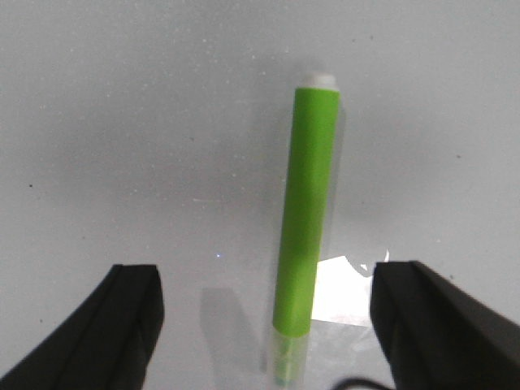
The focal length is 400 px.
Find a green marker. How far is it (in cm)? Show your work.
Location: (317, 99)
Edge pixels: (282, 229), (321, 233)
Size in pixels = sqrt((321 - 282)^2 + (233 - 229)^2) = 39 px
Physical size: about 1.4 cm
Distance = focal length * physical size / size in pixels = 400 * 1.4 / 39 = 14.4 cm
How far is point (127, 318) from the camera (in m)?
0.086
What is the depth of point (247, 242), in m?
0.161
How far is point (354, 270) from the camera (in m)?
0.160
